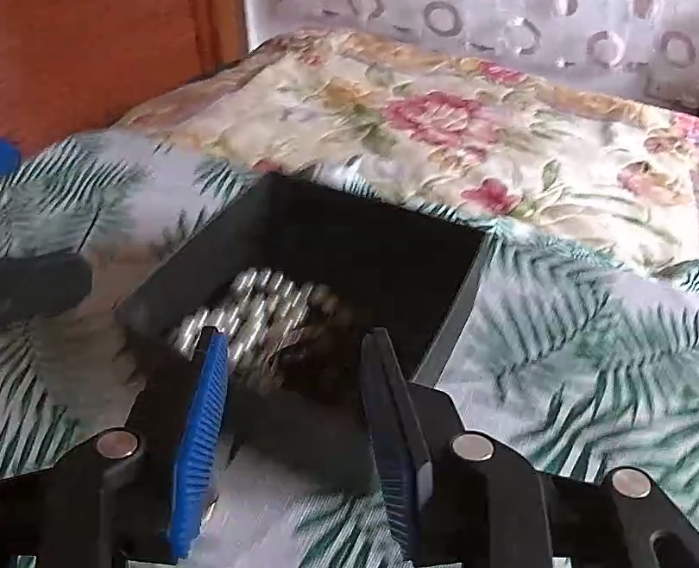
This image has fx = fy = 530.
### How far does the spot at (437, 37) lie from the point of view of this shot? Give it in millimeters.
Somewhere near 1937 mm.

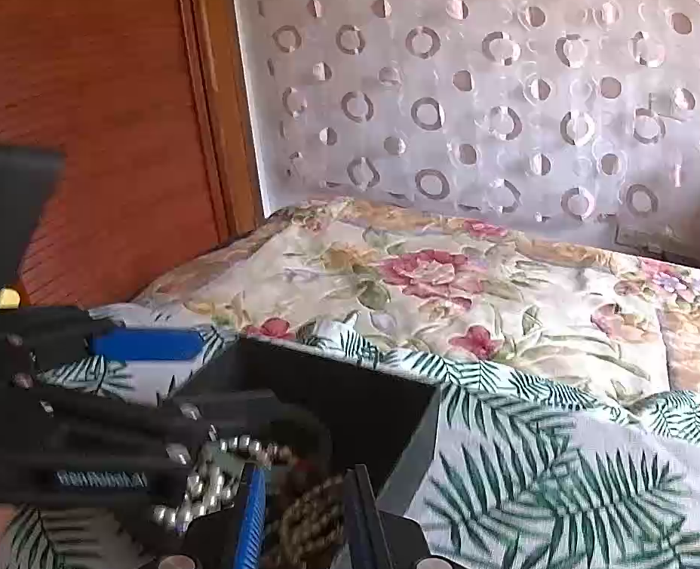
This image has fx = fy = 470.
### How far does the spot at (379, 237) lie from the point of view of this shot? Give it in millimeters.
Somewhere near 1304 mm.

